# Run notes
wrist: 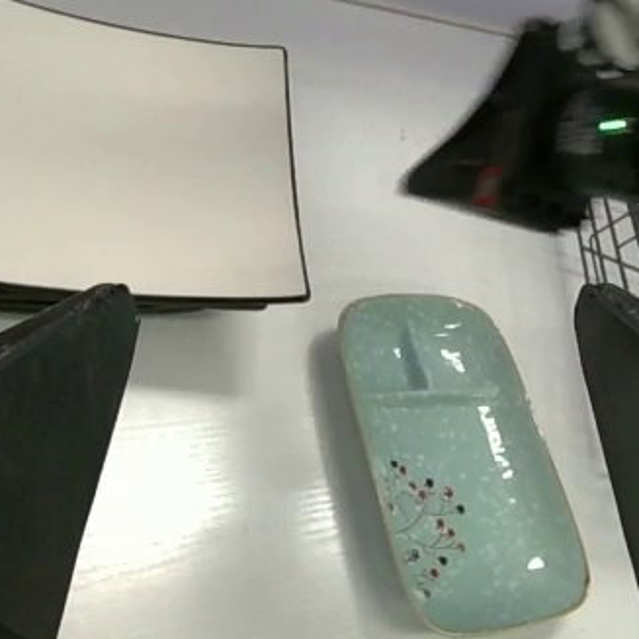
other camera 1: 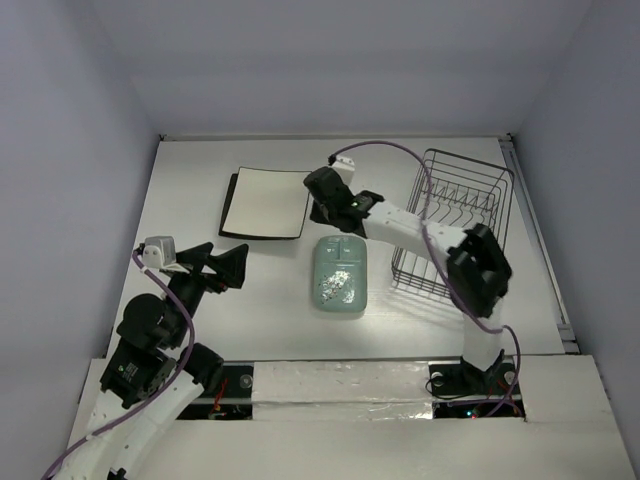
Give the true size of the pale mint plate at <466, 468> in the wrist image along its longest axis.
about 8.5 inches
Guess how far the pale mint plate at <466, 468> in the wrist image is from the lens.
about 19.1 inches
